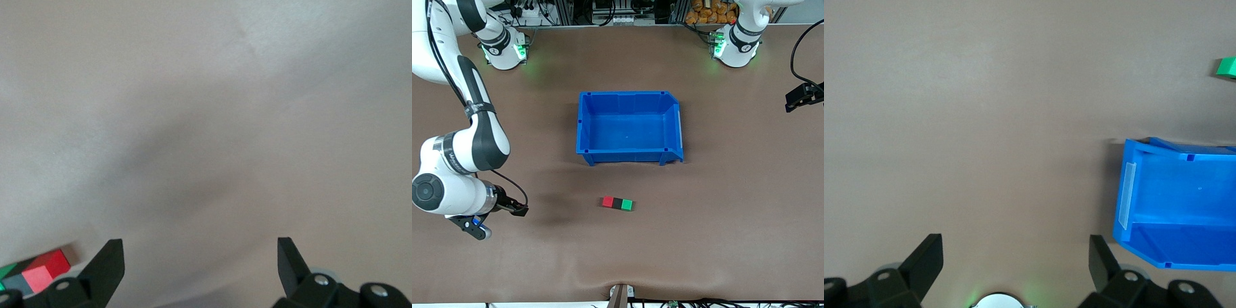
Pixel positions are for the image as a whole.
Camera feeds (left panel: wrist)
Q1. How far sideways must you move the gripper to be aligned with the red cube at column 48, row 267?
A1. left by 21.5 centimetres

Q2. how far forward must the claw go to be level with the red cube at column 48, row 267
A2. roughly 17.1 centimetres

